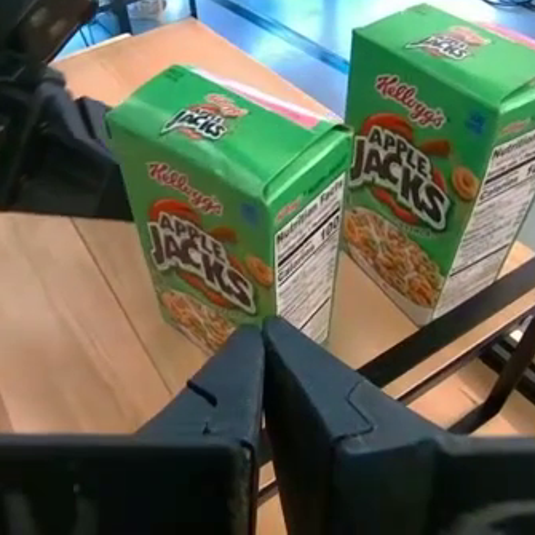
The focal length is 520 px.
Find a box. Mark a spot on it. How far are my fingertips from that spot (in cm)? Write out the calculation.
Where the fingertips would meet: pixel (260, 336), depth ≈ 10.9 cm
Box: pixel (465, 93), depth ≈ 16.6 cm
Forward = object depth - fingertip depth = 16.6 - 10.9 = 5.7 cm
Right of the fingertips ≈ 7.2 cm
Down from the fingertips ≈ -6.9 cm
Distance = √(forward² + right² + down²) = √(5.7² + 7.2² + (-6.9)²) = 11.5 cm
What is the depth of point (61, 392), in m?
0.408
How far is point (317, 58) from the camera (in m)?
2.565
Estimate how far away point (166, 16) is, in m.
3.027
